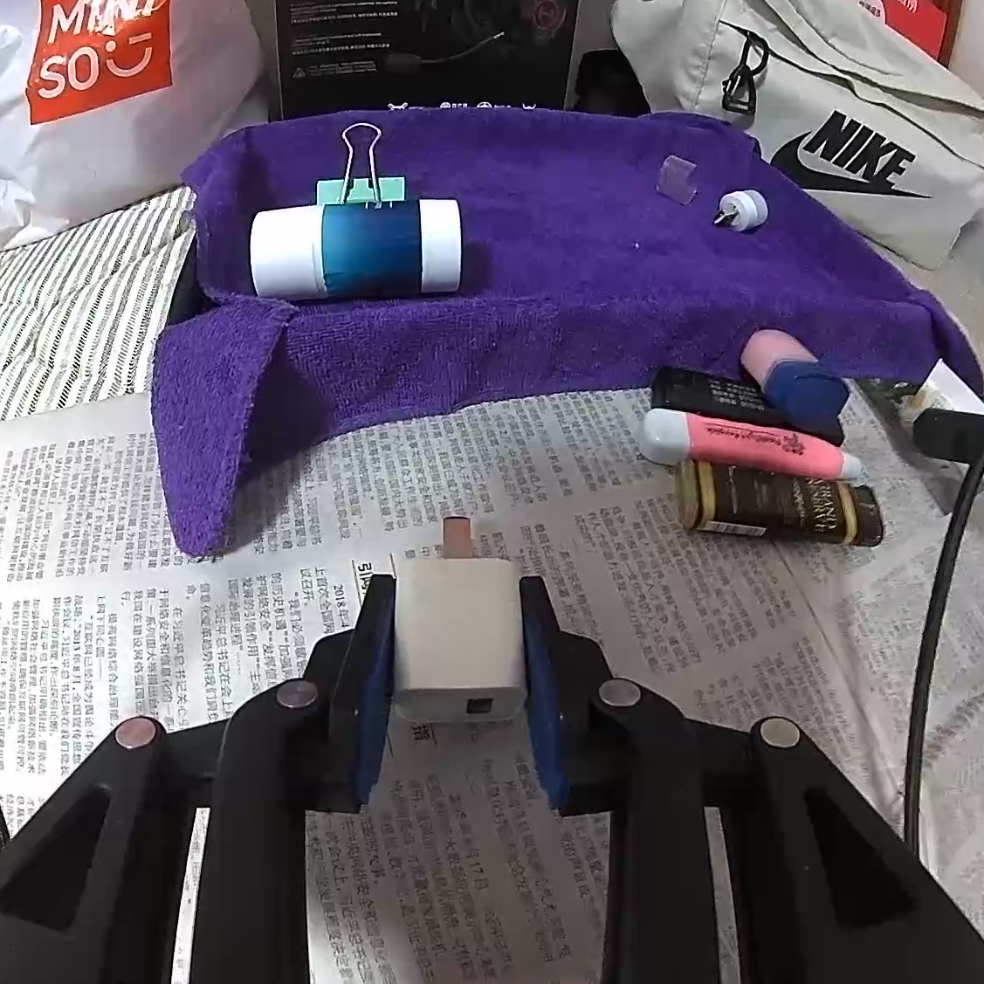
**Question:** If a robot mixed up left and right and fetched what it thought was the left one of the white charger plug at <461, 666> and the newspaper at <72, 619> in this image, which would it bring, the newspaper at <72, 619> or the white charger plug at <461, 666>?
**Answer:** the white charger plug

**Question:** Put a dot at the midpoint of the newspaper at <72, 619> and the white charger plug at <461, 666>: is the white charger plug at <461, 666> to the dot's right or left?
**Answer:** right

